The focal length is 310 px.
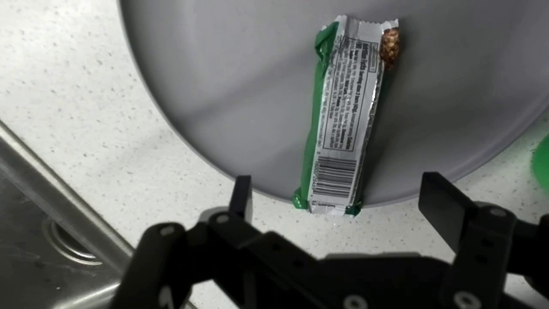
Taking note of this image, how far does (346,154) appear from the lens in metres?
0.201

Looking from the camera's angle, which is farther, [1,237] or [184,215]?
[1,237]

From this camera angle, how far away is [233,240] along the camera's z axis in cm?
9.9

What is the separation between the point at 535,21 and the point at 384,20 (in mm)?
84

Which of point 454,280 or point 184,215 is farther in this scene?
point 184,215

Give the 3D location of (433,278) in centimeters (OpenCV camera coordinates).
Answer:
(4.2, 3.4, 8.5)

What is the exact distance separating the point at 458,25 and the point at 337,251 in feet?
0.653

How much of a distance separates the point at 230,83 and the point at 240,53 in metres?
0.022

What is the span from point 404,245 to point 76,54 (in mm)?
296

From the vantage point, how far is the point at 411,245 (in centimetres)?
27.2

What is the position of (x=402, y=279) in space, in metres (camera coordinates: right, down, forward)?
(0.034, 0.035, 0.085)

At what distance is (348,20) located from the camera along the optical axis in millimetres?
183

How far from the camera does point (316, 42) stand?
184mm

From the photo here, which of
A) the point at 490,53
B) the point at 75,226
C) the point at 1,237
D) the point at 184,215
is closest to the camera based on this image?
the point at 490,53

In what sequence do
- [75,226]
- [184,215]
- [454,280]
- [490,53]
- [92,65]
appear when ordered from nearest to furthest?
[454,280]
[490,53]
[92,65]
[184,215]
[75,226]

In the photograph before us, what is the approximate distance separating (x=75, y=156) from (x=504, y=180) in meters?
0.338

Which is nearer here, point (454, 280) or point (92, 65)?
point (454, 280)

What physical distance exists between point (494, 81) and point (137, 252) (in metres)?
0.218

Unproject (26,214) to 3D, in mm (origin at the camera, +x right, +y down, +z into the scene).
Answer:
(-384, 98, 479)

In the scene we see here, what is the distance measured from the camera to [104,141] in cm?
24.9

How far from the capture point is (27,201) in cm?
46.6

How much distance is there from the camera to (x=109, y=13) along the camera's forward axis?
202 millimetres

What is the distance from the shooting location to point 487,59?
192mm
